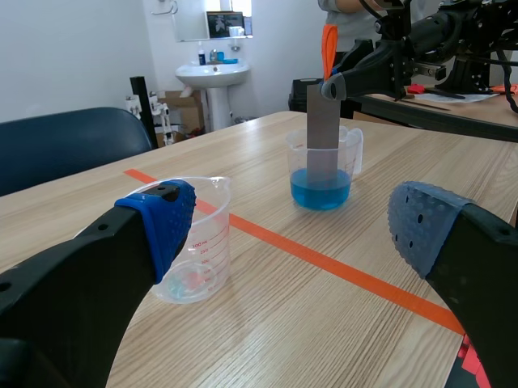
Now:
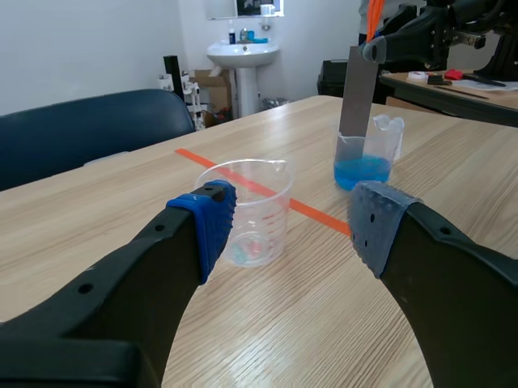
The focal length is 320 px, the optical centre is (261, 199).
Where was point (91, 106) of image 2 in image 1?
[35, 126]
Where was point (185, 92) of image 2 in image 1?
[154, 113]
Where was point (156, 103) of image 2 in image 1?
[109, 122]
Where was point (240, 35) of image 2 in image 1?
[210, 56]
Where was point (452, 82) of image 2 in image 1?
[415, 96]
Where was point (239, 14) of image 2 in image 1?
[211, 36]
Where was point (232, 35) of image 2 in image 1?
[202, 56]
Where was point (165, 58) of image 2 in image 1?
[131, 79]
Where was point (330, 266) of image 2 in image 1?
[281, 296]
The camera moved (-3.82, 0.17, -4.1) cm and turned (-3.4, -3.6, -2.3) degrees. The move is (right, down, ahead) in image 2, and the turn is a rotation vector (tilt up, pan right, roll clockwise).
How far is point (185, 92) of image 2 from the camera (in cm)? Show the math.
Same point in image 1: (154, 113)
Lens distortion: small
Without the rotation = (154, 113) rotated by (3.4, 3.6, 2.3) degrees = (178, 90)
Disparity in x = 178 - 185 = -7 px, too small to triangulate
Depth by eye ≈ 201.5 cm
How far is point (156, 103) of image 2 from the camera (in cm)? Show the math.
Same point in image 1: (109, 122)
Lens distortion: small
Without the rotation = (109, 122) rotated by (3.4, 3.6, 2.3) degrees = (134, 98)
Disparity in x = 134 - 156 = -22 px
Pixels from centre = 134 - 261 = -127 px
Depth = (focal length · move right - pixels from centre · move ahead) / disparity = (320 · (-3.82) - (-127) · (-4.1)) / (-22) = (-1222.4 - 520.7) / (-22) = -1743.1 / (-22) = 79.2 cm
